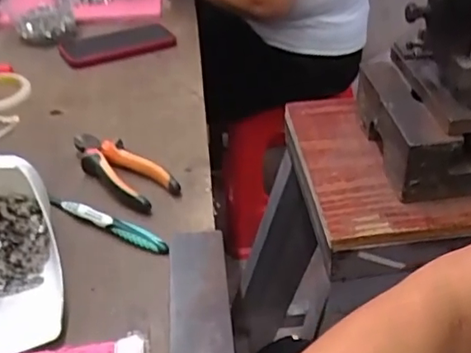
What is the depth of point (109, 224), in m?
0.544
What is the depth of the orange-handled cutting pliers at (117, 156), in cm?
61.3
